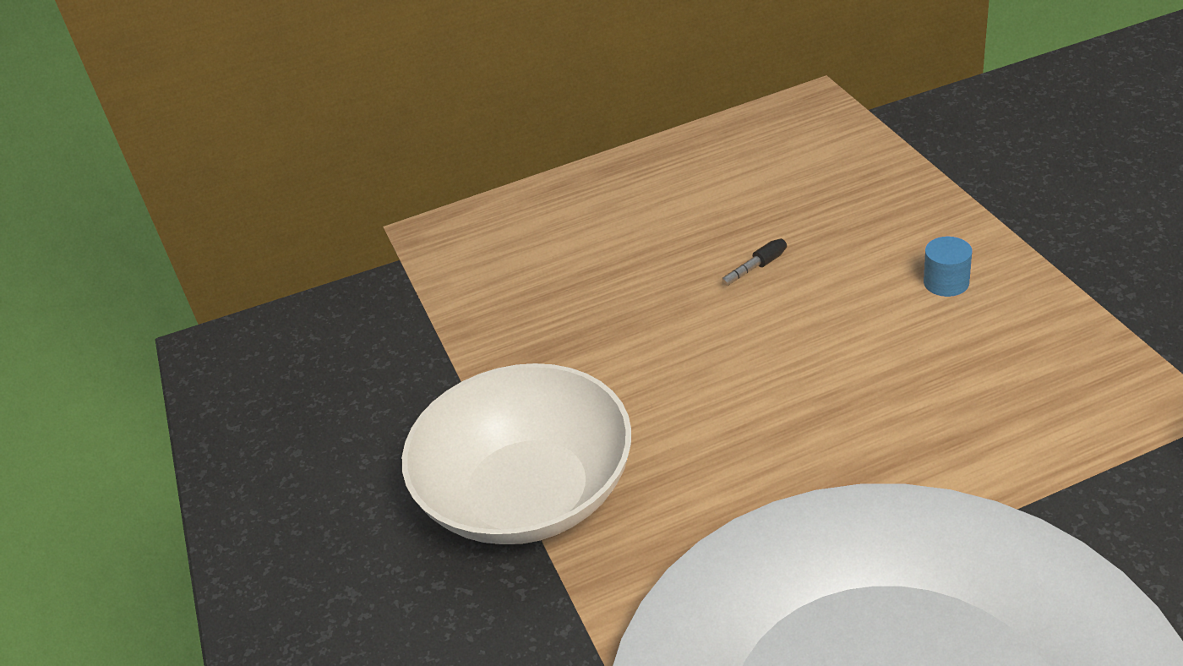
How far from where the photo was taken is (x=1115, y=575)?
589mm

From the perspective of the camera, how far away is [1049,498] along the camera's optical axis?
0.648 m

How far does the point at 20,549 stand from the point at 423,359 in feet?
3.500

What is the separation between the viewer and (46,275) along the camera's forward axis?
2.065m

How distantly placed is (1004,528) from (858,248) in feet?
0.811

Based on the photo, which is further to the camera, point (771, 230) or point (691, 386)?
point (771, 230)

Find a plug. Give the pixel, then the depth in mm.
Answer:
(757,259), 807 mm

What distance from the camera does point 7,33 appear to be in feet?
9.095

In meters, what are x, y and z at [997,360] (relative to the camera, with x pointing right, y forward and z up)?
(0.230, 0.725, -0.016)

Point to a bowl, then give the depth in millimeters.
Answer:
(517, 453), 714 millimeters

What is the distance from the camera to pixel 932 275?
0.766 meters

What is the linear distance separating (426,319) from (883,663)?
37.0 cm

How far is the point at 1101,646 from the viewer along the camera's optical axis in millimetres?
569

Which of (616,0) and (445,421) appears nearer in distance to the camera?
(445,421)

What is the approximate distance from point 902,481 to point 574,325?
230 millimetres

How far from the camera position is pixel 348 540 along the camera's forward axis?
68.7 centimetres

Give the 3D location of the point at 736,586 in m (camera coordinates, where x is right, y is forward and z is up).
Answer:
(0.070, 0.618, -0.123)

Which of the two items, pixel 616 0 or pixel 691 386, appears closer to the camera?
pixel 691 386

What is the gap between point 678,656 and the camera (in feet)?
1.944
